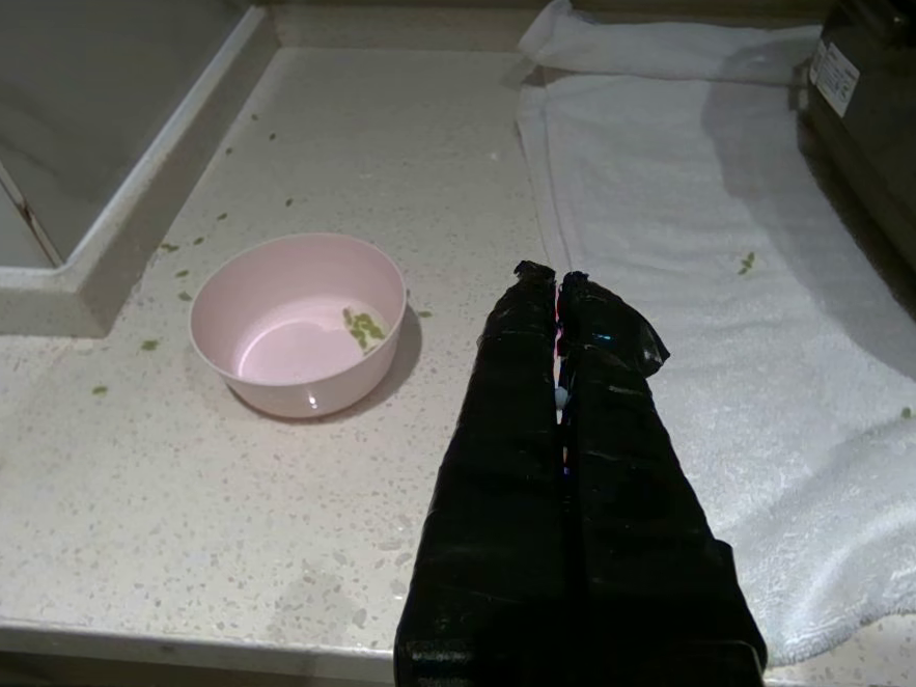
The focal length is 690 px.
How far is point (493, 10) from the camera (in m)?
0.661
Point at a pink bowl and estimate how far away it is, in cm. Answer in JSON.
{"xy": [283, 335], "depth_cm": 41.3}
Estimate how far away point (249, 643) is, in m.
0.302
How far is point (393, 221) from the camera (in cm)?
49.1
